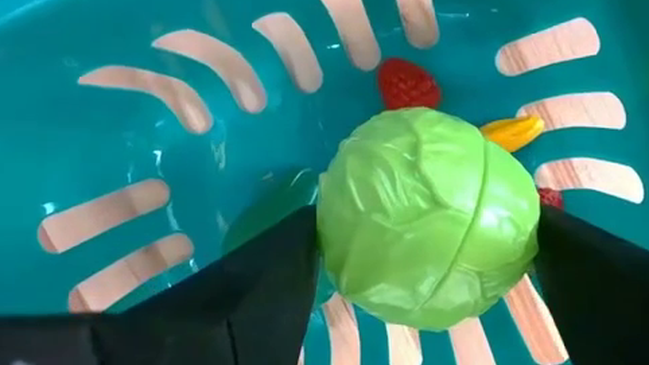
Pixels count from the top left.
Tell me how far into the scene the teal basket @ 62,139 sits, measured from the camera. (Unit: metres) Depth: 0.147 m.
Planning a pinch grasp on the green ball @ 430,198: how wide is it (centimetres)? I'd estimate 4.7 cm.
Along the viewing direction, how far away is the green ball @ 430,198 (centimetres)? The depth is 8.7 cm.
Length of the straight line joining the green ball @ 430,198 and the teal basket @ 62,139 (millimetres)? roughly 134 mm
